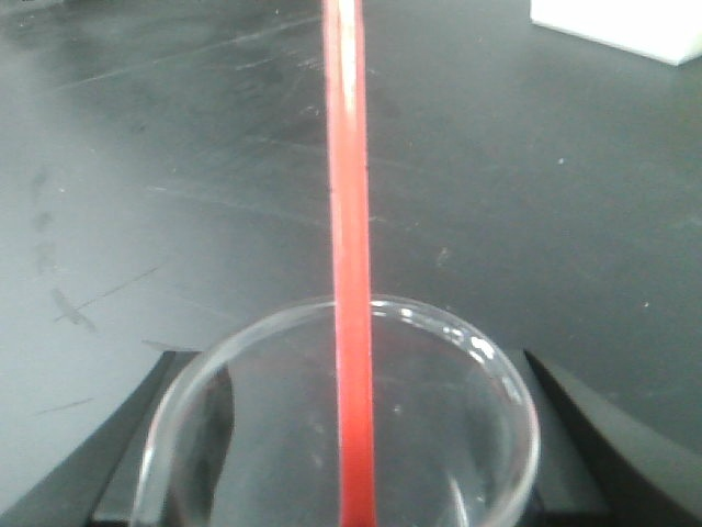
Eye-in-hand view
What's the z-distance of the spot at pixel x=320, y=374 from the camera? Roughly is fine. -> That's 13 cm.
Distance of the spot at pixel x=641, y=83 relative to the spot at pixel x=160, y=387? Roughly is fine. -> Around 34 cm, point to point.
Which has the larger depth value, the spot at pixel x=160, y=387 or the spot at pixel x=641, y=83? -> The spot at pixel x=641, y=83 sits farther back.
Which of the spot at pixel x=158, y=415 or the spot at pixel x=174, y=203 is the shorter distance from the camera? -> The spot at pixel x=158, y=415 is in front.
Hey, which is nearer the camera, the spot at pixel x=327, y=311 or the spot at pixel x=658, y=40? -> The spot at pixel x=327, y=311 is nearer the lens.
